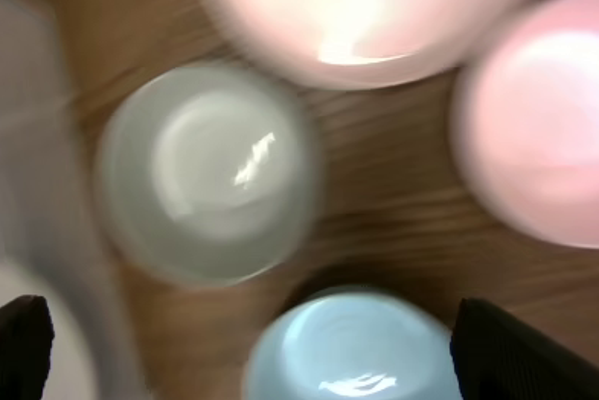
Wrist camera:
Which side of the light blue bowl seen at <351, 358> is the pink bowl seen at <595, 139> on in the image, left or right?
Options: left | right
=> right
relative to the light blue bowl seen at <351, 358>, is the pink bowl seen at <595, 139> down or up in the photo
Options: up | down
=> up
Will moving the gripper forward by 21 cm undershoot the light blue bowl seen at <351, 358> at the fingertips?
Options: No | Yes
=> No
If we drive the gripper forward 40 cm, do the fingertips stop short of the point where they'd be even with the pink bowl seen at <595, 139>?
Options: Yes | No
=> No
